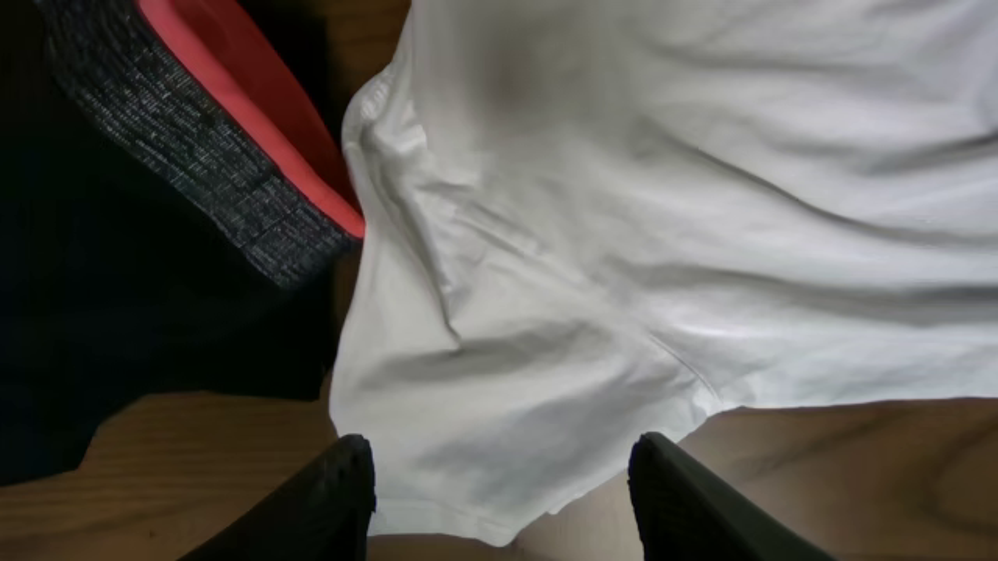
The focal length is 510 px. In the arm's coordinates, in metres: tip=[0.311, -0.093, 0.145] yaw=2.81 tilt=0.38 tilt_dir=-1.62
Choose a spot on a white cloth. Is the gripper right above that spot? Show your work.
White cloth: pixel (677, 181)
Where the gripper would land: (536, 324)
Error right in the picture ≈ 0.063 m
Error up in the picture ≈ 0.068 m
Picture right, in the arm's axes = (cos(yaw), sin(yaw)) = (cos(2.81), sin(2.81)) = (-0.946, 0.326)
Picture up, in the arm's axes = (-sin(yaw), cos(yaw)) = (-0.326, -0.946)
Move = error right × picture right + error up × picture up = 0.063 × (-0.946, 0.326) + 0.068 × (-0.326, -0.946) = (-0.082, -0.044) m
New position = tip + move = (0.311, -0.093) + (-0.082, -0.044) = (0.229, -0.137) m
Distance to move = √((-0.082)² + (-0.044)²) = 0.093 m
Lined up (within 0.02 m)? 0.093 ≥ 0.02, so no
